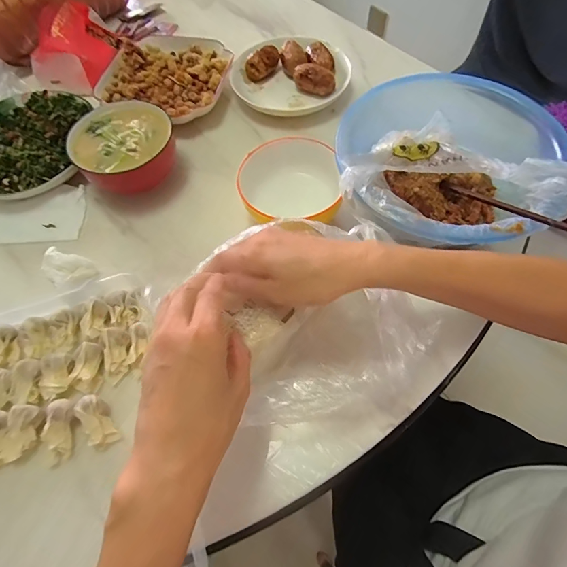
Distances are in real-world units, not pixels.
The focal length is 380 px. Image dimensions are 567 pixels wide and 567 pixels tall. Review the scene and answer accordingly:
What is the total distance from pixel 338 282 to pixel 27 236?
40.4cm

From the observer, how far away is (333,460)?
1.107ft

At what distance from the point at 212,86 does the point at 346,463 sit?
53.0 cm

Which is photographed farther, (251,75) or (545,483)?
(251,75)

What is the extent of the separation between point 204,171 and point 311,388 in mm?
342

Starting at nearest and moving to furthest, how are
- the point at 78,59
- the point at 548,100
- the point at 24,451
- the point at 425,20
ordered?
the point at 24,451 → the point at 78,59 → the point at 548,100 → the point at 425,20

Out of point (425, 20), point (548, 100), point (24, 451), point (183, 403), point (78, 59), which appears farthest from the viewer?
point (425, 20)

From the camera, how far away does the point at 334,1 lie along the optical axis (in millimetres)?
1501

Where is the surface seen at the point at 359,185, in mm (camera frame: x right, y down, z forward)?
(79, -102, 390)

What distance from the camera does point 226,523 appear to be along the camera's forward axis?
1.050 ft

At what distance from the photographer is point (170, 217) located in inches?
19.09

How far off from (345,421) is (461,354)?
133 mm

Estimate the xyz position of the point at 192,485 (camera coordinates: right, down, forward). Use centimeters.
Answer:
(-5.3, 11.7, 22.0)

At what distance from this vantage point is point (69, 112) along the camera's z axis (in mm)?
529

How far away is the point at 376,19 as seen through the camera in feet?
4.790

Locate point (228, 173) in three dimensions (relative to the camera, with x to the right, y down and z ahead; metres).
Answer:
(-0.075, -0.151, 0.520)

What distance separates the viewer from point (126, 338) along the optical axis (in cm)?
38.6

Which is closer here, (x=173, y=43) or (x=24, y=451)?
(x=24, y=451)

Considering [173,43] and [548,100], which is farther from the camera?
[548,100]

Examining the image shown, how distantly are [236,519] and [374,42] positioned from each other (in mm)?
707

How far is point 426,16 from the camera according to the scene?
53.00 inches

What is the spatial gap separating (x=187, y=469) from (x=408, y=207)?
0.305 metres

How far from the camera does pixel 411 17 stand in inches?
54.21
